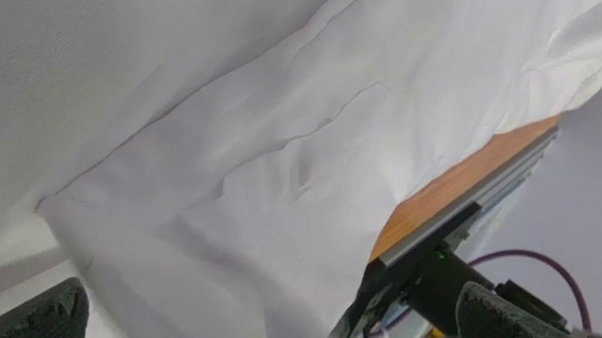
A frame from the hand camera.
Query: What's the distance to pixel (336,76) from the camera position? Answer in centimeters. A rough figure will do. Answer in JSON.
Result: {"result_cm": 22}
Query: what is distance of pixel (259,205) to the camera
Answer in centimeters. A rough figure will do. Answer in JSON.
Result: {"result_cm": 21}
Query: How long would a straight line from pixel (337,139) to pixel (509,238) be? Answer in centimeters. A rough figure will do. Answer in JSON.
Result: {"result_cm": 60}
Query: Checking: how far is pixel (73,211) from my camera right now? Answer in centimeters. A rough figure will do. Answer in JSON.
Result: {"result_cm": 16}
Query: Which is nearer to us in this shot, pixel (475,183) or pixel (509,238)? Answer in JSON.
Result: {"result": "pixel (475,183)"}
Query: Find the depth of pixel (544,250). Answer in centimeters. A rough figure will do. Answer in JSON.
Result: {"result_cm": 76}
